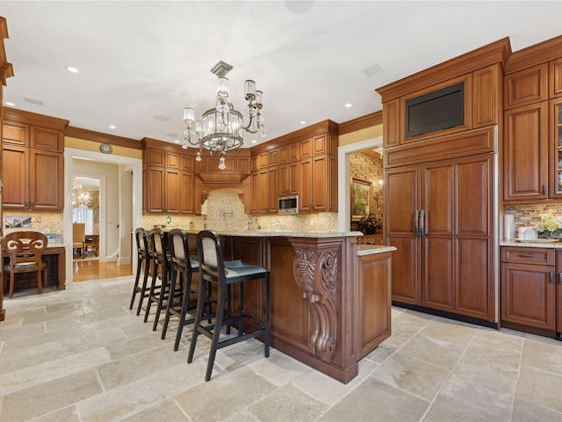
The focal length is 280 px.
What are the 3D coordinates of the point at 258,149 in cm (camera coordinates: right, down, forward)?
(-53, -147, 666)

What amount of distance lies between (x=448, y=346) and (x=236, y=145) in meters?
3.24

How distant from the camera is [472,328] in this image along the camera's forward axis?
9.24 feet

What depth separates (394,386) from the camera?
1839mm

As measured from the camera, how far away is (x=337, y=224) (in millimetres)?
5286

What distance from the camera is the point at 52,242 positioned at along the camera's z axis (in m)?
5.12

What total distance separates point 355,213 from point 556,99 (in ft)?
13.4

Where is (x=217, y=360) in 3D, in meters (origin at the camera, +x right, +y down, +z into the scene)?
(-0.50, 1.20, 2.25)

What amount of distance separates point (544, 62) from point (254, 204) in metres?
5.42

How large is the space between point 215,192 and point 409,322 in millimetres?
5515

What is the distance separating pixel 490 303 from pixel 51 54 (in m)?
5.40

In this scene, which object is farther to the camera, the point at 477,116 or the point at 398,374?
the point at 477,116

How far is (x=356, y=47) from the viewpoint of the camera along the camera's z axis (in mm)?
2885

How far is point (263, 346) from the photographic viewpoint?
2489 millimetres

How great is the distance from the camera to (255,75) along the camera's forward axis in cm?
346

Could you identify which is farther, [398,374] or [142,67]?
[142,67]

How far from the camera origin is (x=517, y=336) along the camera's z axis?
262 centimetres

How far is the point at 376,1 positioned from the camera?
2.27 m

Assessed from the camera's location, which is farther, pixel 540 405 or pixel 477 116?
pixel 477 116

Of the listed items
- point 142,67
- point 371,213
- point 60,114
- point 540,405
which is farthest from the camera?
point 371,213

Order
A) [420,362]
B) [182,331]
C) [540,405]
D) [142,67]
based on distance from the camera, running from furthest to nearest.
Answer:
[142,67] → [182,331] → [420,362] → [540,405]

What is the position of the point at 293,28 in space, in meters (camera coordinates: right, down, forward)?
(0.13, -1.72, 2.60)

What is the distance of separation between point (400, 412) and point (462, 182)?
2462mm
